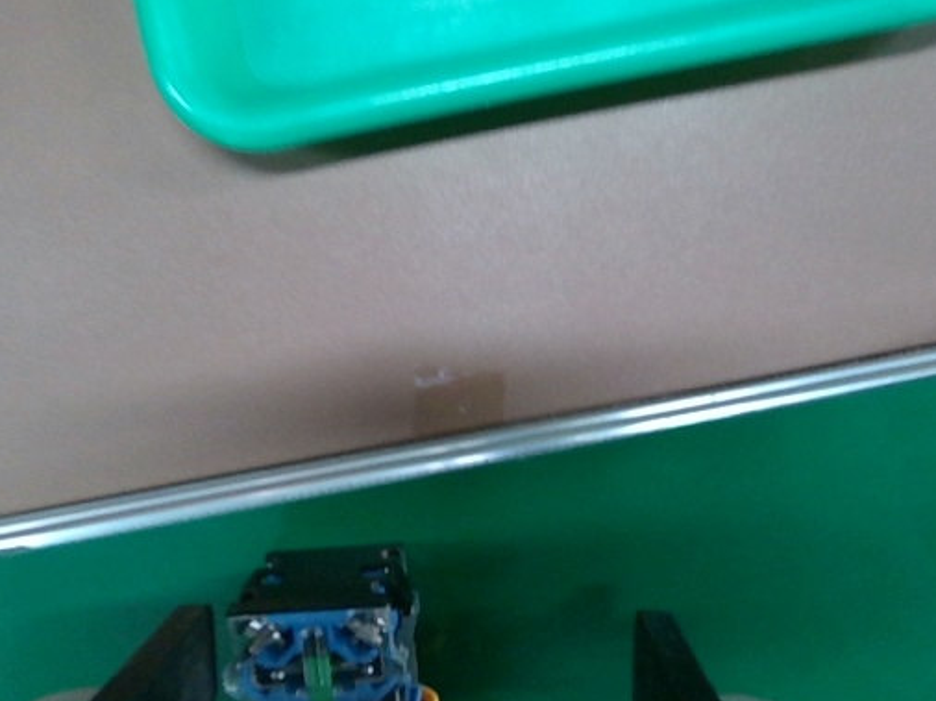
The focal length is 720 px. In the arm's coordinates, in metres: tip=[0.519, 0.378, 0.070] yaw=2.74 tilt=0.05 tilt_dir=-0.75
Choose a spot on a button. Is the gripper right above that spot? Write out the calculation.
Button: pixel (326, 690)
Spot straight below the gripper: (431, 629)
Gap right in the picture ≈ -0.018 m
Gap up in the picture ≈ 0.000 m
Picture right, in the arm's axes = (cos(yaw), sin(yaw)) = (cos(2.74), sin(2.74)) = (-0.920, 0.391)
Picture up, in the arm's axes = (-sin(yaw), cos(yaw)) = (-0.391, -0.920)
Move = gap right × picture right + gap up × picture up = -0.018 × (-0.920, 0.391) + 0.000 × (-0.391, -0.920) = (0.017, -0.007) m
New position = tip + move = (0.519, 0.378) + (0.017, -0.007) = (0.536, 0.371) m
Distance to move = √(0.017² + (-0.007)²) = 0.018 m
Lined up (within 0.02 m)? 0.018 < 0.02, so yes
